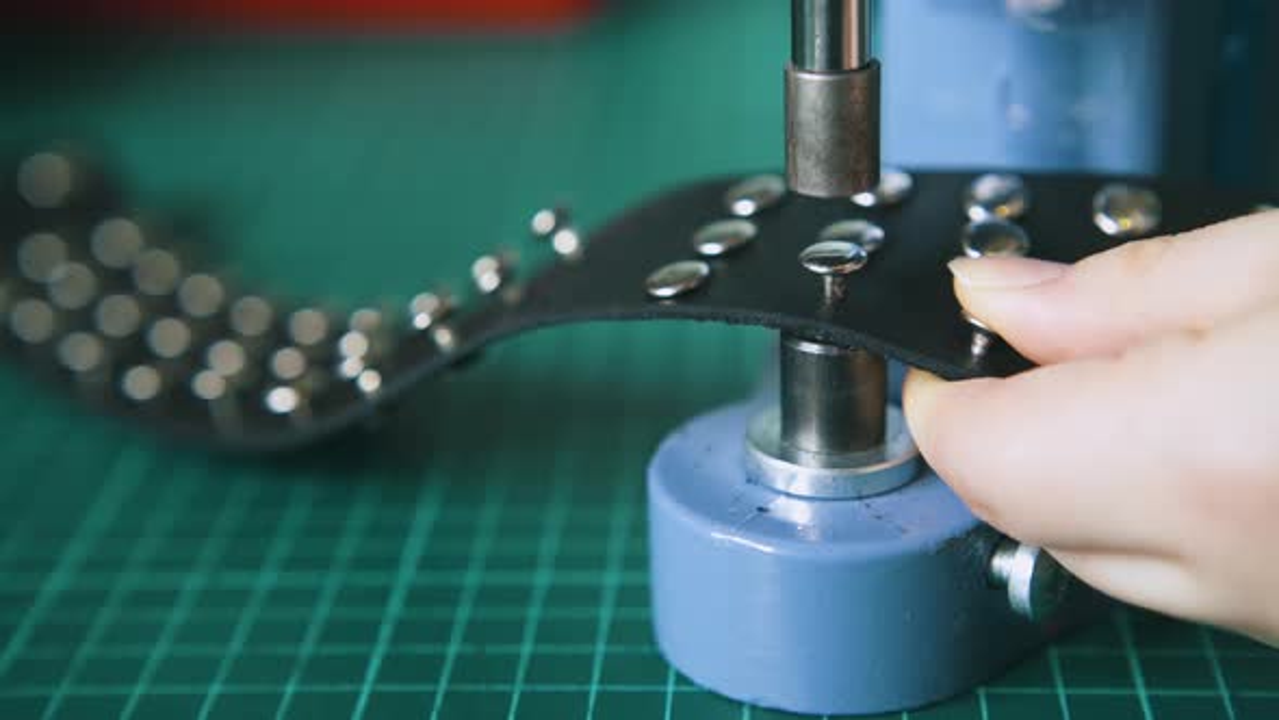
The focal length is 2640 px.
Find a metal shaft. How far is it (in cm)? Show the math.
Location: (831, 397)
Opposite edges: (790, 337), (868, 450)
Apparent size = √((868 − 790)² + (450 − 337)²) = 137 px
Actual size ≈ 1.6 cm
Distance = focal length × actual size / apparent size = 2640 × 1.6 / 137 = 30.8 cm
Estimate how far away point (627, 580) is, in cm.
35.1
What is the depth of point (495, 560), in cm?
35.9
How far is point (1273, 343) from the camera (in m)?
0.253
